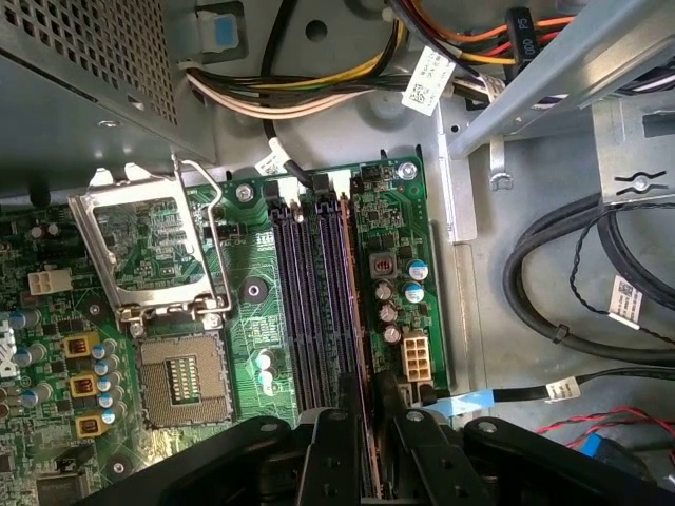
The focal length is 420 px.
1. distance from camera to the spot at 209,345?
Approx. 0.188 meters
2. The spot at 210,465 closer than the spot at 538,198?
Yes
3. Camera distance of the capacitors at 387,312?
Approx. 0.173 meters
